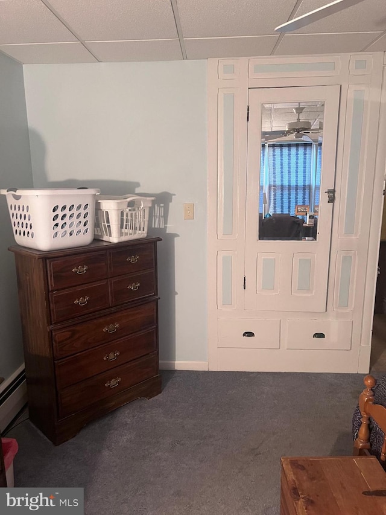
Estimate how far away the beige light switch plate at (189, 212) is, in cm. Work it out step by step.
Opposite edges: (188, 203), (188, 220)
True size ≈ 12.1 cm
Size in pixels = 220 - 203 = 17 px
Focal length ≈ 380 px
Depth = focal length · true size / size in pixels = 380 · 12.1 / 17 = 270.5 cm
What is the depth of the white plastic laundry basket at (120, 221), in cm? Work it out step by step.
Opposite edges: (95, 217), (149, 217)
True size ≈ 33.1 cm
Size in pixels = 149 - 95 = 54 px
Depth = focal length · true size / size in pixels = 380 · 33.1 / 54 = 232.9 cm
